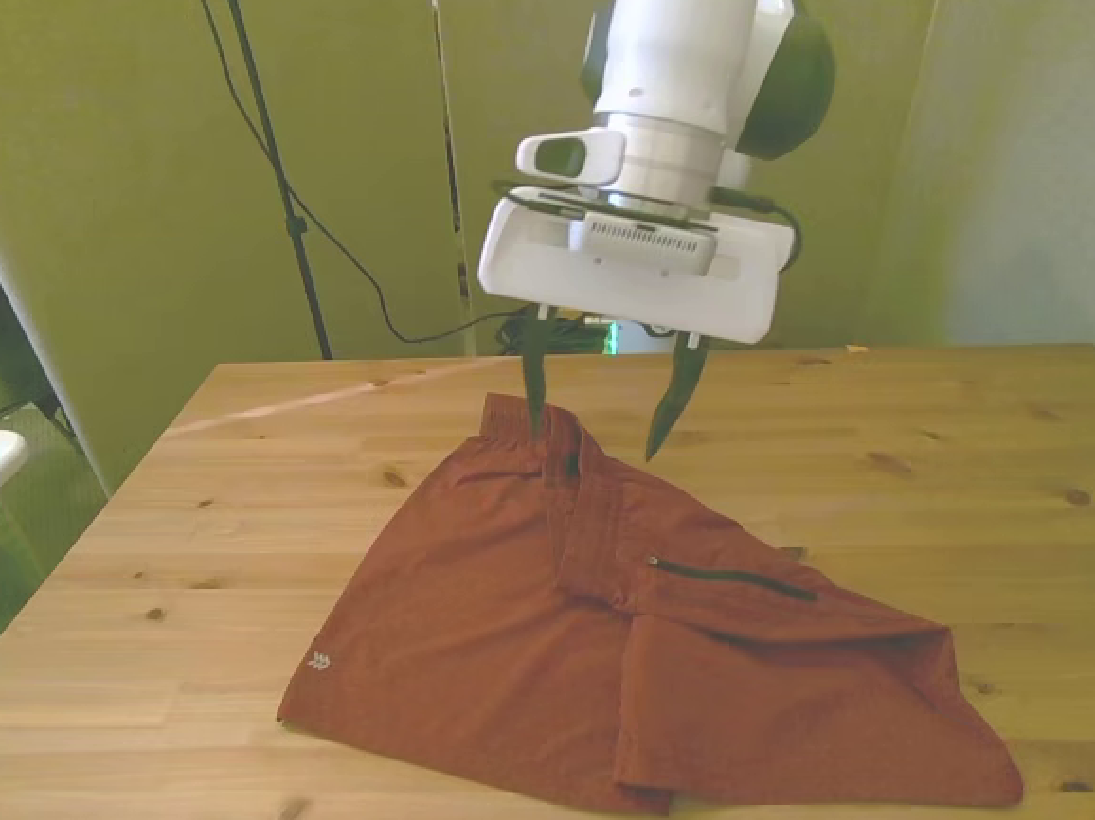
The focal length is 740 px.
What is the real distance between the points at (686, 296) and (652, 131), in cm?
10.8
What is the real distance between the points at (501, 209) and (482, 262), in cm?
3.7
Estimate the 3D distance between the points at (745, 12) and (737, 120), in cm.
9.8
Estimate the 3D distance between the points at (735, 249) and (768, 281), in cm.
3.0
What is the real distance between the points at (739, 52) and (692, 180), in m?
0.079
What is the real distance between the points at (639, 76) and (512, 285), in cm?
15.0
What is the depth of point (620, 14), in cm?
45.1
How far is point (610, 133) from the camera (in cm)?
45.5
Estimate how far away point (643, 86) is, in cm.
44.4
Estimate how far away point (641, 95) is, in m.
0.445
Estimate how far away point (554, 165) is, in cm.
46.3
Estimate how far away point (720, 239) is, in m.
0.484
